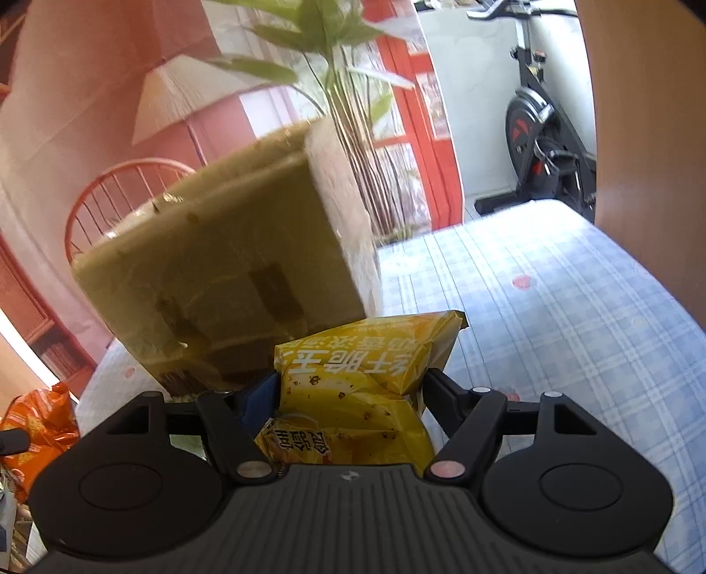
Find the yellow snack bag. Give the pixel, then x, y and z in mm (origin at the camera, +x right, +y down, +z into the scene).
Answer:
[353, 389], at (1, 31, 107)

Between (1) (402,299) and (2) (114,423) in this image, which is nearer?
(2) (114,423)

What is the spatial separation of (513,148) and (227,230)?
4.767 ft

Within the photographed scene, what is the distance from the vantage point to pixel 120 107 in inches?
16.38

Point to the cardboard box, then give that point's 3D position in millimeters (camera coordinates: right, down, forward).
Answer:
(230,274), at (-92, -16, 242)

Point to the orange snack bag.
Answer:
(38, 424)

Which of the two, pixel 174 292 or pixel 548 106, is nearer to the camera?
pixel 174 292

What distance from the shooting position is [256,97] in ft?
1.615

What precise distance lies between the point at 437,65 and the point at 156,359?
152.9 centimetres

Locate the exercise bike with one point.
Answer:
(547, 133)

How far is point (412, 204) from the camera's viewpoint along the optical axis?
0.655 metres

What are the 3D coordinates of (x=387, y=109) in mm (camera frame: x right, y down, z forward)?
(72, -352, 553)

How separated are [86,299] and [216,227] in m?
0.640

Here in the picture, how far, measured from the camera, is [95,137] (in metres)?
0.426

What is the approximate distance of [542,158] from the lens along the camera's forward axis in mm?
716

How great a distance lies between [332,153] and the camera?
27.6 cm

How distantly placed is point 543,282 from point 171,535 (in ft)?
1.263

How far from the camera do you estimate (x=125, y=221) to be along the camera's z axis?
0.351m

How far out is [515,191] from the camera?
4.474 ft

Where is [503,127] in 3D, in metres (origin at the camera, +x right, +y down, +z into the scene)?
(0.732, -0.801, 1.301)

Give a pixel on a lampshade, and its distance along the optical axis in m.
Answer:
(181, 97), 0.449 m
